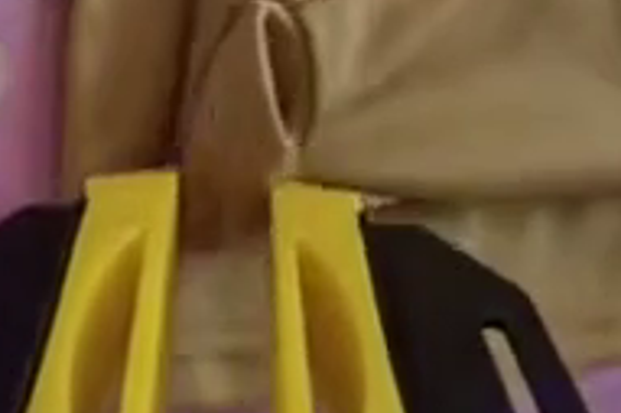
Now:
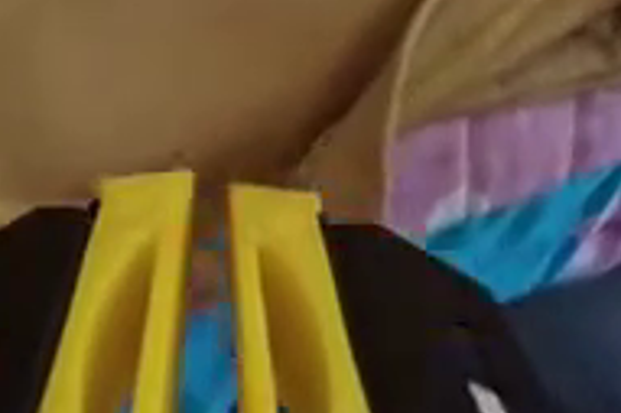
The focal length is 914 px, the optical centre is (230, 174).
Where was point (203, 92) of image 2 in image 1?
[567, 297]
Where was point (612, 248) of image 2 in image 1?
out of view
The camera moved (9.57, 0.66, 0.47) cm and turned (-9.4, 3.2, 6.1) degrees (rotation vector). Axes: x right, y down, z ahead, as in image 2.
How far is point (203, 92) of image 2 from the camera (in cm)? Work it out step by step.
In image 1: (567, 297)
Lens distortion: too large to triangulate
Depth by eye ≈ 26.6 cm
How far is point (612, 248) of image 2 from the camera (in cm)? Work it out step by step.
In image 1: out of view, so can't triangulate
Depth by eye ≈ 47.8 cm
